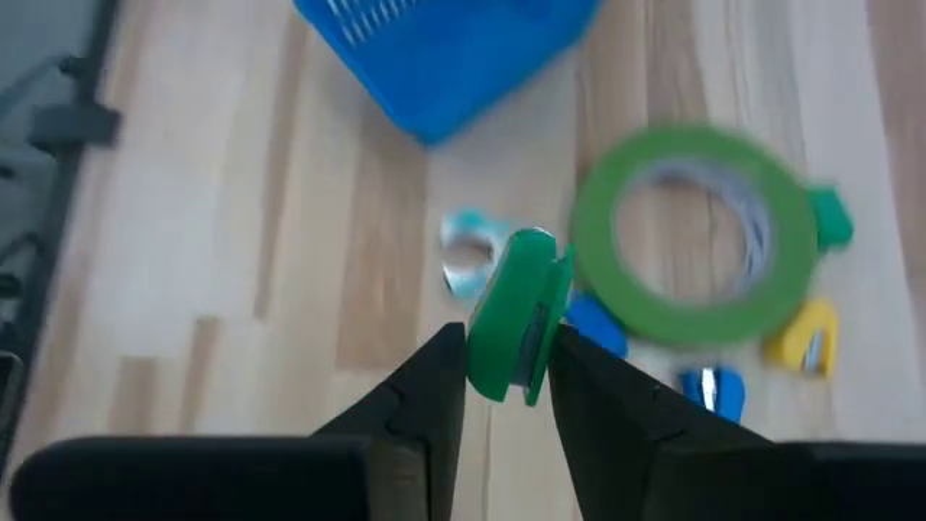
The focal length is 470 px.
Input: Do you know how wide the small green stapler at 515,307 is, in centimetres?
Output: 1.8 centimetres or so.
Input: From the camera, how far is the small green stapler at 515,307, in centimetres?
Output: Close to 10.3 centimetres.
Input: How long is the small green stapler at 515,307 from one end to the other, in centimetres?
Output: Roughly 4.1 centimetres at its longest.
